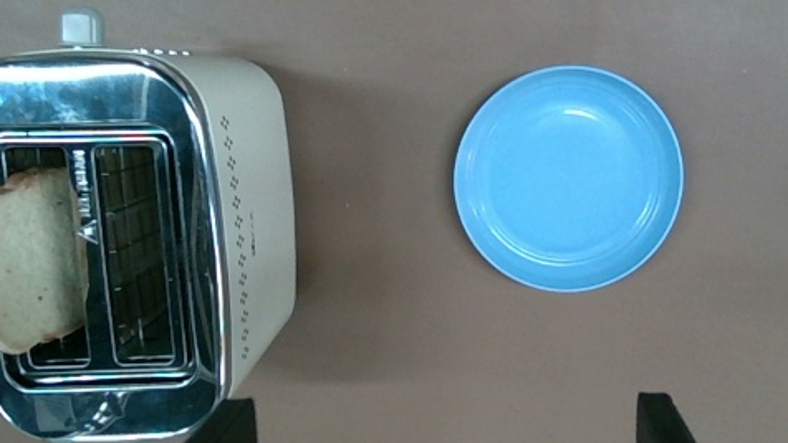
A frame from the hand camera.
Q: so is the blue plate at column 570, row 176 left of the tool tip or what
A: no
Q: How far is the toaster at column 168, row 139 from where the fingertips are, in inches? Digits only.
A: 11.5
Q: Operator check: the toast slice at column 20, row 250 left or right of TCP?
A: left
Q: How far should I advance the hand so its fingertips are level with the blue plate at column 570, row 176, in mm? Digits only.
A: 409
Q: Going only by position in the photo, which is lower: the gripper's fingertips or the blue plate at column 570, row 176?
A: the gripper's fingertips
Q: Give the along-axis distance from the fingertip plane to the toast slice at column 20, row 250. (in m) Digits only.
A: 0.203
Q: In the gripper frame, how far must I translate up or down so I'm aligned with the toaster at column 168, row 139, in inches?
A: up 2.4
